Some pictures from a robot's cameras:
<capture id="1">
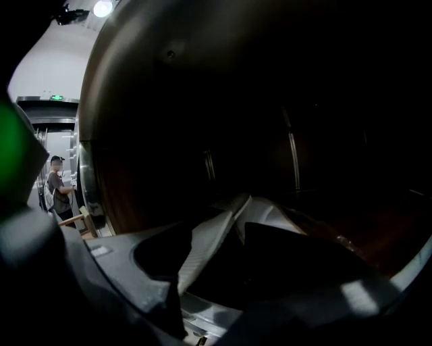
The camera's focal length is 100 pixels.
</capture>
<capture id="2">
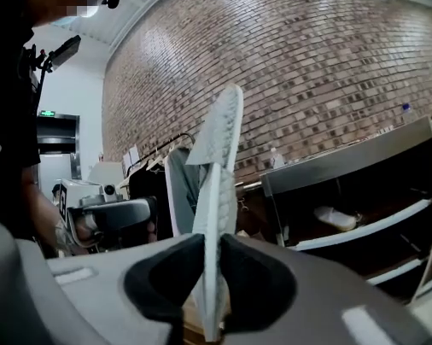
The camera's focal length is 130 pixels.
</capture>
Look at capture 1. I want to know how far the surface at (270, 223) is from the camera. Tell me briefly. About 149 mm.
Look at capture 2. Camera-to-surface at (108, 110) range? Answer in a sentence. I'd say 2099 mm.
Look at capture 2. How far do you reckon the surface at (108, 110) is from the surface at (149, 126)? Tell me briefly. Close to 1735 mm.
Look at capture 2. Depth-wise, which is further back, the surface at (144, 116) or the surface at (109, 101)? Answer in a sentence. The more distant is the surface at (109, 101).
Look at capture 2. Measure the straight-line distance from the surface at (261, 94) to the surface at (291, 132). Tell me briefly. 354 mm or so.
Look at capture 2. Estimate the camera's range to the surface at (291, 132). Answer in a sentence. Its depth is about 784 mm.
